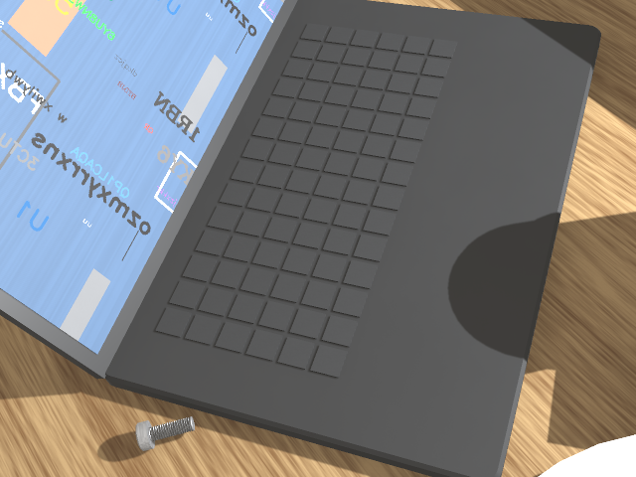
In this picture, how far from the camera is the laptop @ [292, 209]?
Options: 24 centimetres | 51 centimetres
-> 51 centimetres
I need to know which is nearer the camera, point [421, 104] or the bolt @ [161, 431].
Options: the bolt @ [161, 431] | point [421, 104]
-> the bolt @ [161, 431]
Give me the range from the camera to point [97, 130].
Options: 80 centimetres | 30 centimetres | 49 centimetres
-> 49 centimetres
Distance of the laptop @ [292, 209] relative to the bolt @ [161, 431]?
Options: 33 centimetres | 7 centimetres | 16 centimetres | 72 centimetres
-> 16 centimetres
